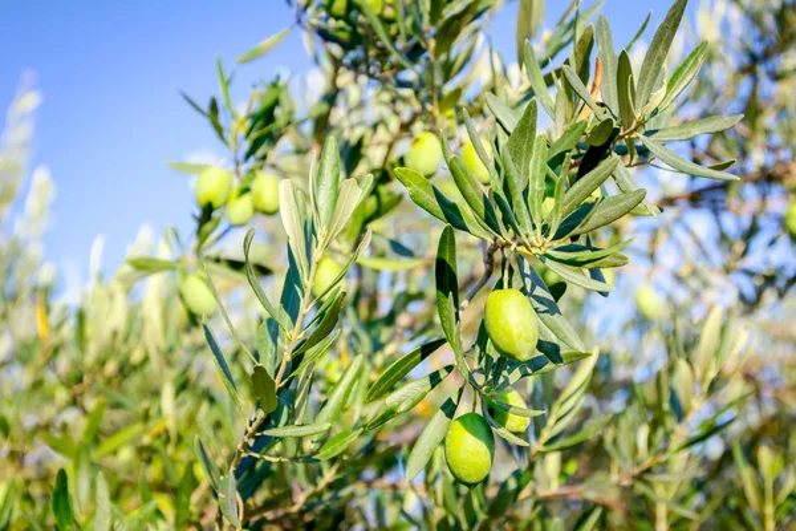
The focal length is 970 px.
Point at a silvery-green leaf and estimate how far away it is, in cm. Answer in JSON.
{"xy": [683, 162], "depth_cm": 35.5}
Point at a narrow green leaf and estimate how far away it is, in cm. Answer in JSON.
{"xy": [258, 286], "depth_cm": 34.3}
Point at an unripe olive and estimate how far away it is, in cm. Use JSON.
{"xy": [470, 449], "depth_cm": 35.5}
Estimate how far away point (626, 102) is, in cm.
34.8
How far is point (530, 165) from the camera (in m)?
0.342
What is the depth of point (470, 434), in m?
0.357
